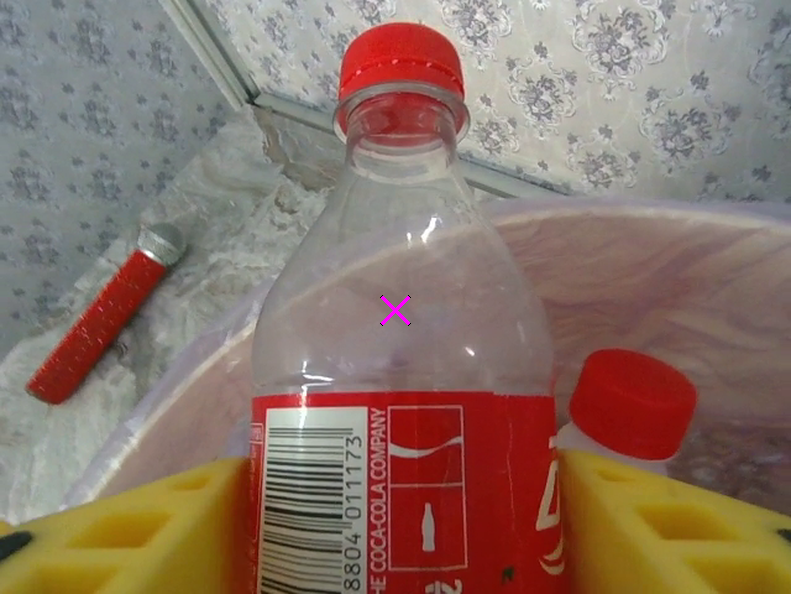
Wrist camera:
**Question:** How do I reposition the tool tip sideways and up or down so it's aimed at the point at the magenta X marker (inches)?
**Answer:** left: 0.0 inches, up: 1.4 inches

